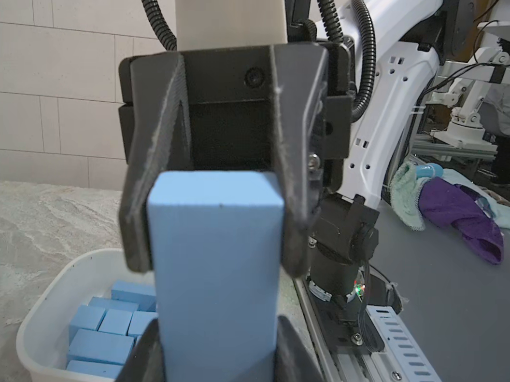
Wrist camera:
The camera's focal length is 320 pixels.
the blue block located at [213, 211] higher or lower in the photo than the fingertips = higher
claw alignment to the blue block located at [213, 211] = left by 0.002 meters; up by 0.045 meters
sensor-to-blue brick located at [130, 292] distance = 0.388 meters
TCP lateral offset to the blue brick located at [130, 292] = left by 0.109 meters
